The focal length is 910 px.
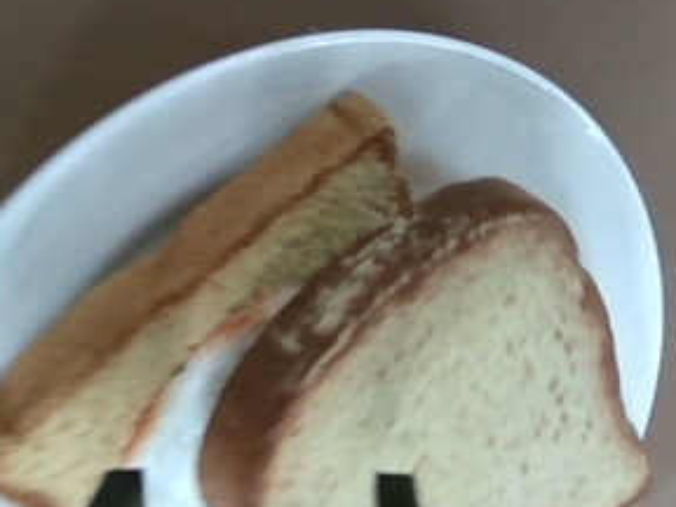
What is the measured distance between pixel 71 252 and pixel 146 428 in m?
0.04

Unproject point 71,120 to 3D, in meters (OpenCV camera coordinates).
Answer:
(-0.061, -0.030, 0.206)

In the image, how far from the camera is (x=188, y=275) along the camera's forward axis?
0.623 feet

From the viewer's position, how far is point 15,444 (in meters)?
0.18

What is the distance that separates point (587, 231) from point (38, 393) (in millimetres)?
150

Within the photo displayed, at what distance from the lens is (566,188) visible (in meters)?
0.24

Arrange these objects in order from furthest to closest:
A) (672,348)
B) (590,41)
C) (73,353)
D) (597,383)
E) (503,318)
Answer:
(672,348) > (590,41) > (597,383) > (503,318) > (73,353)

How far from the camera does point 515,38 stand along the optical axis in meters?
0.26

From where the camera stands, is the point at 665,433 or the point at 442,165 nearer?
the point at 442,165

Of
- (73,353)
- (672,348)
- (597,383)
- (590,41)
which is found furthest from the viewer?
(672,348)

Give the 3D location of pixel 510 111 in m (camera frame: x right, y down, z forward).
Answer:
(0.042, -0.035, 0.223)

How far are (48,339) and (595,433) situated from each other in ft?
0.47

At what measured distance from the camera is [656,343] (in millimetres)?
278

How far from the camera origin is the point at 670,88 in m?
0.29

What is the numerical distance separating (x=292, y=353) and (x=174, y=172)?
0.05 meters

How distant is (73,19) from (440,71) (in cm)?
8.3

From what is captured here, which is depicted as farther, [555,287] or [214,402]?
[555,287]

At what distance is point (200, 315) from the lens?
0.19m

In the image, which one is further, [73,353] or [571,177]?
[571,177]

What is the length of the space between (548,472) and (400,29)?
0.12 metres

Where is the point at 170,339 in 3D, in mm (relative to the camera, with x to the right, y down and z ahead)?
(-35, 18, 189)

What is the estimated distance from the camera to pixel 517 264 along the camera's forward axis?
0.21 metres

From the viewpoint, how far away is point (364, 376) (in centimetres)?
18.8
